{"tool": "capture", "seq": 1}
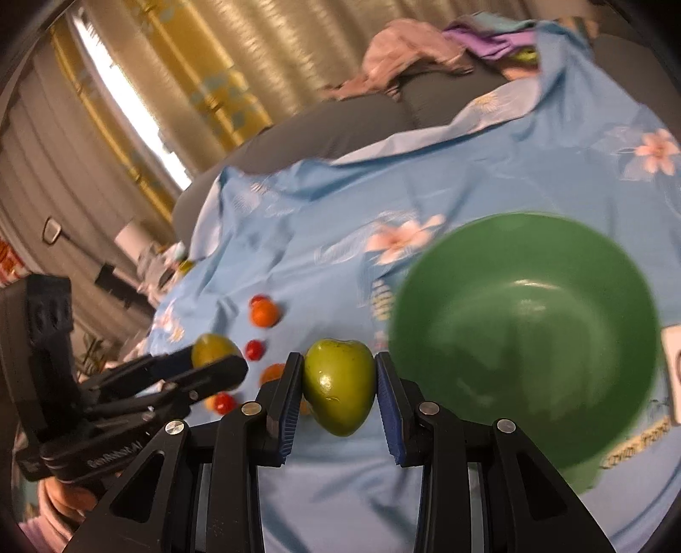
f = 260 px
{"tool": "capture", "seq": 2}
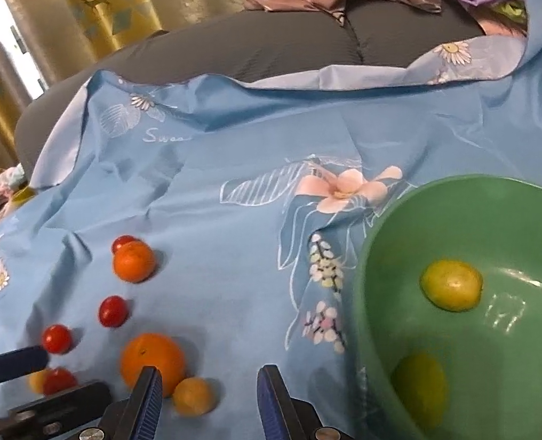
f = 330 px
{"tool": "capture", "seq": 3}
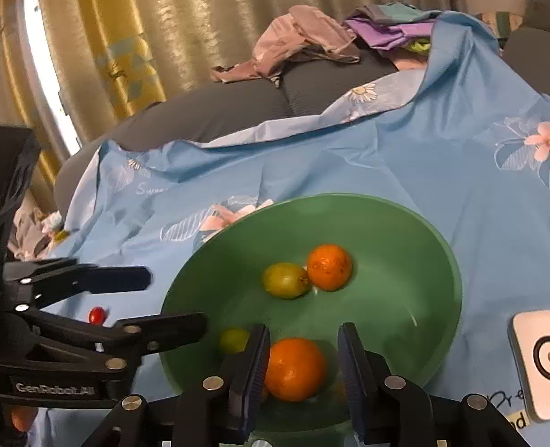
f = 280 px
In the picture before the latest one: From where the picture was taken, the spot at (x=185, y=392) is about 173 mm away.
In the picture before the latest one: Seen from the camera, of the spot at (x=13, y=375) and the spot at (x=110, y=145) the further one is the spot at (x=110, y=145).
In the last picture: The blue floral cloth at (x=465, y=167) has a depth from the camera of 374 mm.
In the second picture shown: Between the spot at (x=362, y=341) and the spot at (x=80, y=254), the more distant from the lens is the spot at (x=80, y=254).
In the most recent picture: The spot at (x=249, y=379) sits 76 mm from the camera.
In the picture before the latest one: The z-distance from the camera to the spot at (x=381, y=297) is 181 mm.
